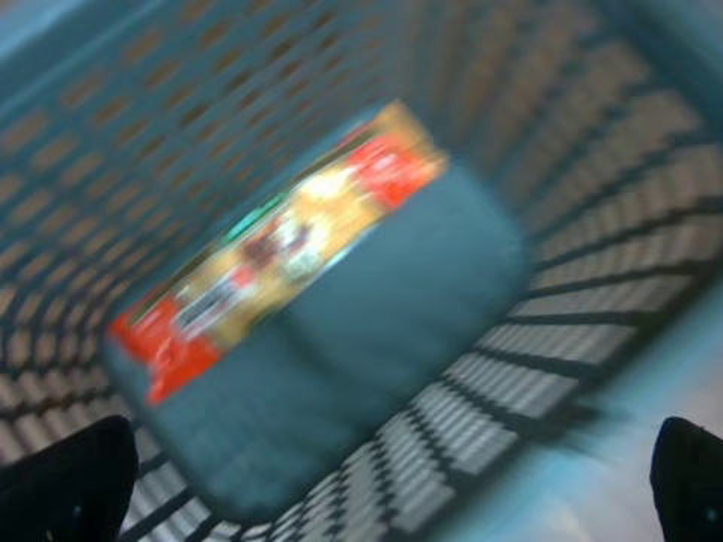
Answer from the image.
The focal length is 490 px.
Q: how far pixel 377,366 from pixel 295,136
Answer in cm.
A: About 21 centimetres apart.
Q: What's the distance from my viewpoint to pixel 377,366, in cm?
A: It's 42 centimetres away.
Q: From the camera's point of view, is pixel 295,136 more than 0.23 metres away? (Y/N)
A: Y
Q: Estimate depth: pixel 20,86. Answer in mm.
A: It's about 236 millimetres away.
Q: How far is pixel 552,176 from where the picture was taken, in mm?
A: It's about 342 millimetres away.
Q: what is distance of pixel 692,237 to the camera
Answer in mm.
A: The depth is 230 millimetres.
